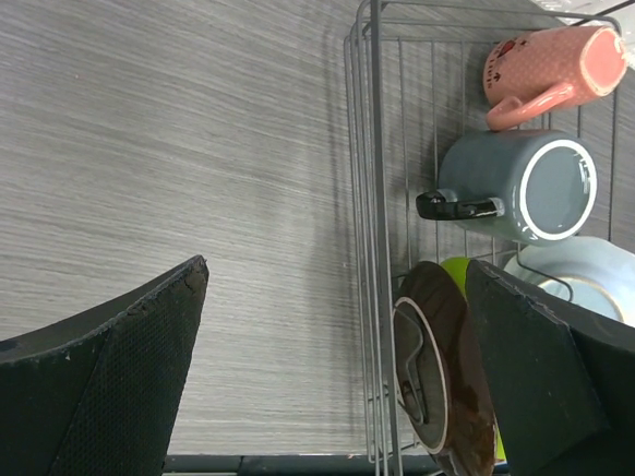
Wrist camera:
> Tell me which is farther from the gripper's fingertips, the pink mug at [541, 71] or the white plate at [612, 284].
white plate
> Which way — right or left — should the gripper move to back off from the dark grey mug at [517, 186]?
left
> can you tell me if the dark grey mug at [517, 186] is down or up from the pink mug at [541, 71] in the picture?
down
